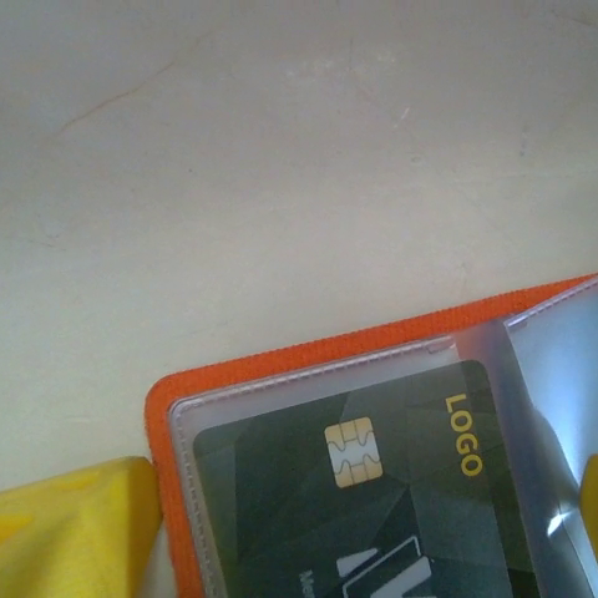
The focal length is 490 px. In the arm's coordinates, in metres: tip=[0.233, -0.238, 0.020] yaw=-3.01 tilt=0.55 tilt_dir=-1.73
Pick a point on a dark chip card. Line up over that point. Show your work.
Dark chip card: pixel (371, 485)
Going straight down, the gripper lands at: (367, 480)
Gap right in the picture ≈ 0.001 m
Gap up in the picture ≈ 0.000 m
Picture right, in the arm's axes = (cos(yaw), sin(yaw)) = (cos(-3.01), sin(-3.01)) = (-0.991, -0.131)
Picture up, in the arm's axes = (-sin(yaw), cos(yaw)) = (0.131, -0.991)
Move = gap right · picture right + gap up · picture up = 0.001 · (-0.991, -0.131) + 0.000 · (0.131, -0.991) = (-0.001, 0.000) m
Target = tip + move = (0.233, -0.238) + (-0.001, 0.000) = (0.232, -0.238) m
Length of the move = √((-0.001)² + 0.000²) = 0.001 m
Lined up before moving (within 0.02 m)? 0.001 < 0.02, so yes
